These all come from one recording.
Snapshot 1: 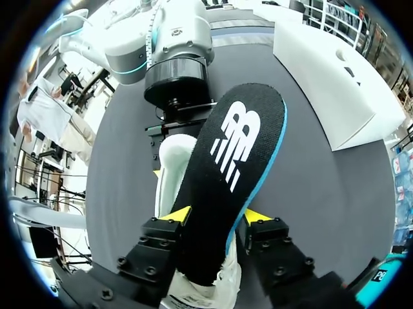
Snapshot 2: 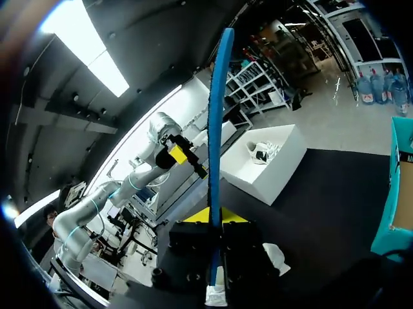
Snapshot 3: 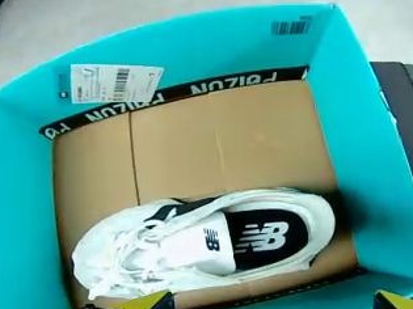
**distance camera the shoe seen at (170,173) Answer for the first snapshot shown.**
13.8 cm

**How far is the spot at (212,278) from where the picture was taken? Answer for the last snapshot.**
21.7 cm

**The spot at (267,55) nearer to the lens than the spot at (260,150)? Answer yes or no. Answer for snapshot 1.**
no

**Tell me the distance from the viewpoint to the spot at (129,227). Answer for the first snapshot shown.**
21.8 cm

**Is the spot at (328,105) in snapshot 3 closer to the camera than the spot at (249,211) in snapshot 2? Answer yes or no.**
yes

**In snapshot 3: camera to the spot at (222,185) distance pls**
33.8 cm

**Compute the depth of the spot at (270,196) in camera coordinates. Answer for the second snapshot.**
44.6 cm

